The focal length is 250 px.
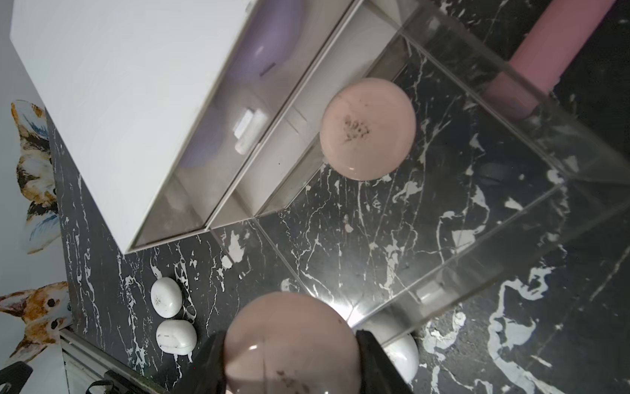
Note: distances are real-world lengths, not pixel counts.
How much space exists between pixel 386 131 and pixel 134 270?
16.21 inches

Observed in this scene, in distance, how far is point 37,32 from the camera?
135 millimetres

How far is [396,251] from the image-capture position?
0.668 ft

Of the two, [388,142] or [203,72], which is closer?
[203,72]

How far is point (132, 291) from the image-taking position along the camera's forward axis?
367mm

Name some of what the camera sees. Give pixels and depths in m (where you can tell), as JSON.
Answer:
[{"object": "clear tray", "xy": [447, 228]}, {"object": "pale pink case", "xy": [292, 363], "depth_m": 0.074}]

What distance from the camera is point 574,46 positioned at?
0.14 metres

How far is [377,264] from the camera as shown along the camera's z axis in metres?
0.21

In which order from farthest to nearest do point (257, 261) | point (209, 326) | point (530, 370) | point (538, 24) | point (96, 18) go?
point (209, 326), point (257, 261), point (530, 370), point (538, 24), point (96, 18)

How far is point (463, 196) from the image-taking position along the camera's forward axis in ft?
0.60

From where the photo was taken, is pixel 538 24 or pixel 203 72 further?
pixel 538 24

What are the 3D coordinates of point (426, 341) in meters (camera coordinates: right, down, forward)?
(0.084, 0.104, 0.201)

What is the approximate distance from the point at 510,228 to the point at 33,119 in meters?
0.79

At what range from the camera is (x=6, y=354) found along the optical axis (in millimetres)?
435

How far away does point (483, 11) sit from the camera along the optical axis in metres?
0.17

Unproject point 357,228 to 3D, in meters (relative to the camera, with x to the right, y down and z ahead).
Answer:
(0.034, 0.025, 0.215)

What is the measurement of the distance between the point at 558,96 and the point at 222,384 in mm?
219

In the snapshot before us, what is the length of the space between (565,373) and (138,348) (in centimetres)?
50.1
